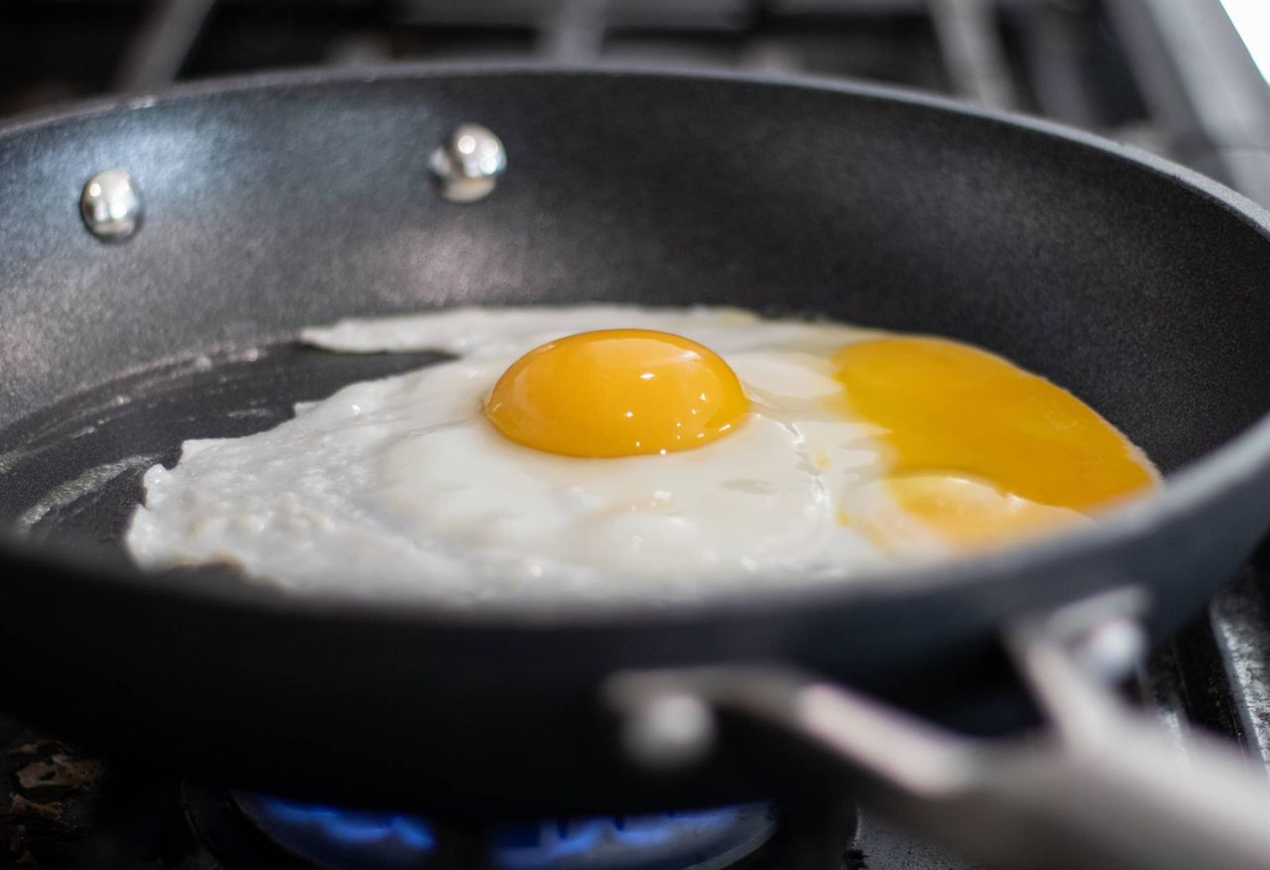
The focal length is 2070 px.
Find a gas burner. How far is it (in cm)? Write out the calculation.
Position in the image: (468, 847)
Endpoints: (194, 827), (769, 842)
Size in pixels = sqrt((769 - 194)**2 + (842 - 827)**2) = 575 px
Physical size ~ 7.9 cm
Depth = focal length * physical size / size in pixels = 2070 * 7.9 / 575 = 28.4 cm
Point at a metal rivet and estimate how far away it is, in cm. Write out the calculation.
Position in the image: (670, 730)
Endpoints: (622, 743), (714, 720)
Size in pixels = sqrt((714 - 622)**2 + (743 - 720)**2) = 95 px
Physical size ~ 1.0 cm
Depth = focal length * physical size / size in pixels = 2070 * 1.0 / 95 = 21.8 cm
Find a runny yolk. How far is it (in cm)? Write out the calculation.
Position in the image: (983, 438)
Endpoints: (838, 377), (1151, 486)
Size in pixels = sqrt((1151 - 838)**2 + (486 - 377)**2) = 331 px
Physical size ~ 5.3 cm
Depth = focal length * physical size / size in pixels = 2070 * 5.3 / 331 = 33.1 cm
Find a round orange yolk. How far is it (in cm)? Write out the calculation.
Position in the image: (617, 395)
Endpoints: (485, 403), (742, 393)
Size in pixels = sqrt((742 - 485)**2 + (403 - 393)**2) = 257 px
Physical size ~ 4.1 cm
Depth = focal length * physical size / size in pixels = 2070 * 4.1 / 257 = 33.0 cm
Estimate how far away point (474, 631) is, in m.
0.226
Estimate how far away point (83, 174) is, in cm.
37.4
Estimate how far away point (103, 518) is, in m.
0.328
